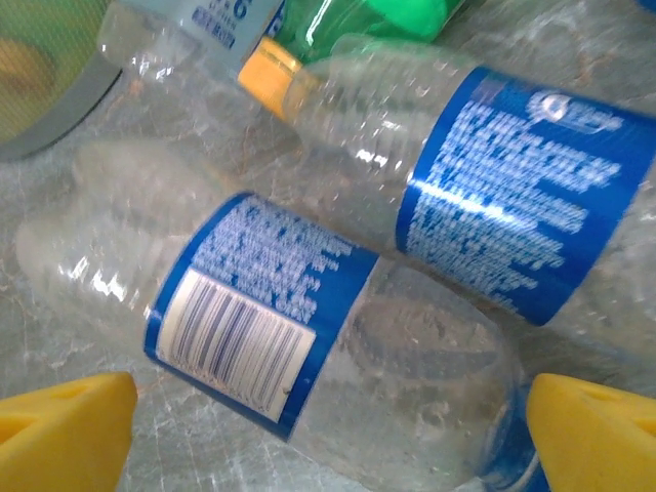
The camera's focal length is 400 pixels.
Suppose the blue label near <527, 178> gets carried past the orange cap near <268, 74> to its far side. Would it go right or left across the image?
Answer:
left
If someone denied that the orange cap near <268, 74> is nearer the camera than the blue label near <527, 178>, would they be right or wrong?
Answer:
right
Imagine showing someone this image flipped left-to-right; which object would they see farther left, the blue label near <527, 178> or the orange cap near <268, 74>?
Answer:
the blue label
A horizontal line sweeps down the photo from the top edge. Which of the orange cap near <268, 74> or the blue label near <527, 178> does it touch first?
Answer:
the orange cap
